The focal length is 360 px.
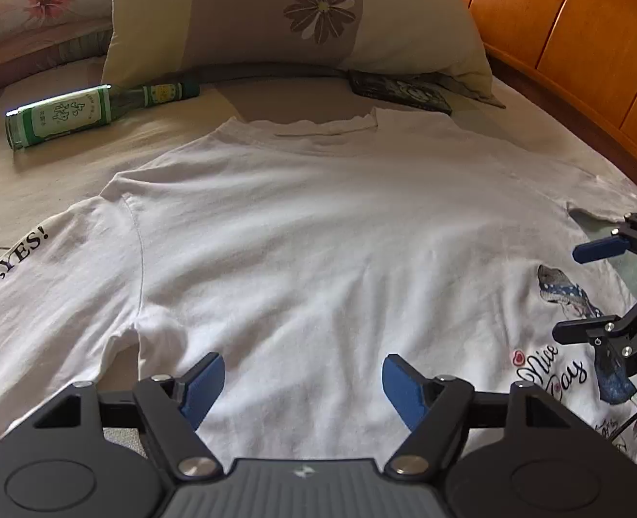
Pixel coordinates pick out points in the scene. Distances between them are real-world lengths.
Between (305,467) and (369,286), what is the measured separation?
183mm

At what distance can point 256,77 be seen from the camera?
1.489 ft

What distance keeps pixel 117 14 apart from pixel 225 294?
1.345 feet

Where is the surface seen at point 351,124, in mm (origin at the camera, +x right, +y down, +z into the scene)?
(38, -152, 386)

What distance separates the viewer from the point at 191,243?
0.782 feet

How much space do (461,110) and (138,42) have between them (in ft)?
1.580

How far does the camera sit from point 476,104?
55.4 cm

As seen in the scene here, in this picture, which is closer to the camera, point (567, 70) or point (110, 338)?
point (110, 338)

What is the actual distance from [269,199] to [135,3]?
1.111 feet

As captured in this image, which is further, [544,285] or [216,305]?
[544,285]

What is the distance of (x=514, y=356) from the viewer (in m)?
0.216

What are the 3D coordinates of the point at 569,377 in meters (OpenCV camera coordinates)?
(0.189, 0.086, 0.212)

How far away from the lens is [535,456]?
56 mm

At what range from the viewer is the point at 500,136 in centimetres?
48.2

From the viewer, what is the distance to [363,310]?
224mm

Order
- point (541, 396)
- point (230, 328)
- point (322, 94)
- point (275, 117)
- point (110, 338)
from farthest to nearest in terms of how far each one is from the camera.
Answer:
point (322, 94)
point (275, 117)
point (230, 328)
point (110, 338)
point (541, 396)

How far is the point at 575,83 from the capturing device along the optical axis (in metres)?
0.604
